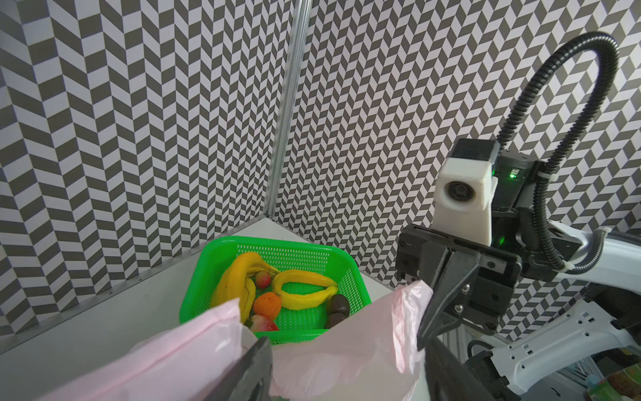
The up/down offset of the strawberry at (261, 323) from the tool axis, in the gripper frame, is 288 mm down.
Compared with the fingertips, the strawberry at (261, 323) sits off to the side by 165 mm left.
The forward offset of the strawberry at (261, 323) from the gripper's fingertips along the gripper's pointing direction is 254 mm.
